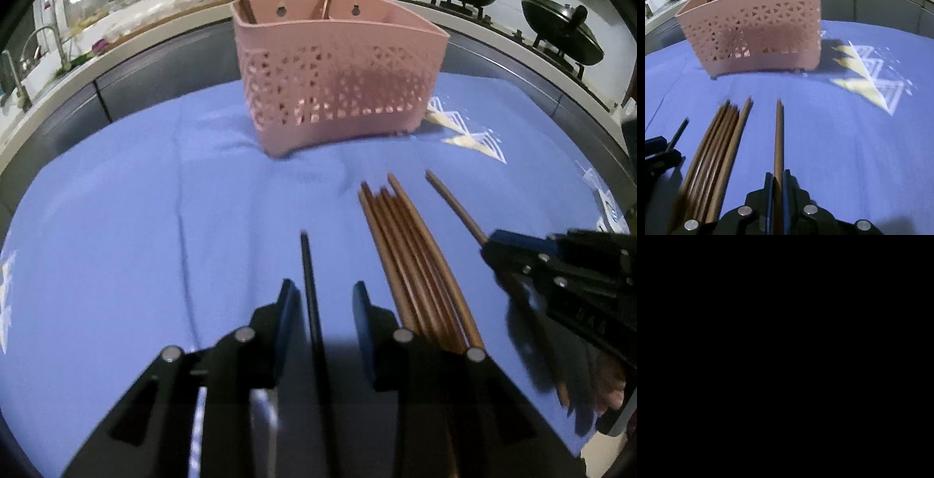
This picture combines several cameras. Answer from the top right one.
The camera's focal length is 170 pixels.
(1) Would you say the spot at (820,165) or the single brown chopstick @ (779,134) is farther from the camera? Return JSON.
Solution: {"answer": "single brown chopstick @ (779,134)"}
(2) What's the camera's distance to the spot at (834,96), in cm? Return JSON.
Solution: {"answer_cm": 16.9}
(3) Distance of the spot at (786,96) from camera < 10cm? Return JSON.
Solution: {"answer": false}
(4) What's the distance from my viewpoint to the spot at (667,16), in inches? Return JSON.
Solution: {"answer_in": 18.2}
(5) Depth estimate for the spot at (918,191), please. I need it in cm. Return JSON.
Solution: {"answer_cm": 10.1}
